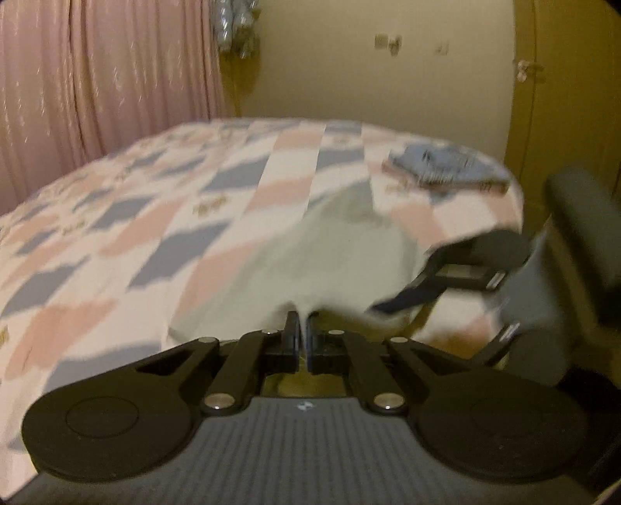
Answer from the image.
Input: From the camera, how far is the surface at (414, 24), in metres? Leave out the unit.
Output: 1.26
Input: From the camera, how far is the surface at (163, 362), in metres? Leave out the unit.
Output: 0.08
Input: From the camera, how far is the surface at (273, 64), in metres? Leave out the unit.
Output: 1.93
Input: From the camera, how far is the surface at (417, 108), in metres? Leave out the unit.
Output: 1.57
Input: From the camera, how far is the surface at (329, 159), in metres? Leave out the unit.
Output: 0.70
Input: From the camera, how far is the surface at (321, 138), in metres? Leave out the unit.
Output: 0.83
